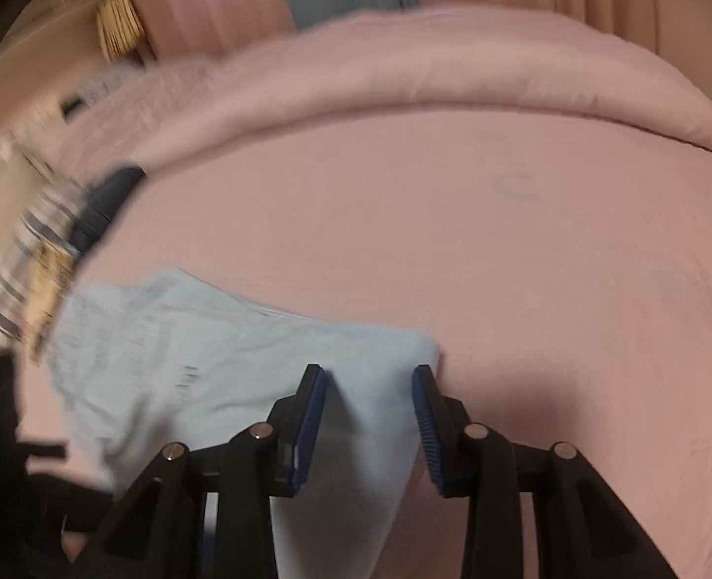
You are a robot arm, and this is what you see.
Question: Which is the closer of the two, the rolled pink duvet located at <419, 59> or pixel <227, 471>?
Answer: Pixel <227, 471>, I think.

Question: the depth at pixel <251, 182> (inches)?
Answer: 13.9 inches from the camera.

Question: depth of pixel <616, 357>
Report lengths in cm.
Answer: Roughly 12.2 centimeters.

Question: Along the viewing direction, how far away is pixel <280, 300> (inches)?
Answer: Somewhere near 8.7 inches.

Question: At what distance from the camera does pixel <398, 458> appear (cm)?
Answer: Maybe 13.3 centimeters.

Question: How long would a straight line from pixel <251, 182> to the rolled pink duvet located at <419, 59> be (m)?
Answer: Close to 0.276 meters.

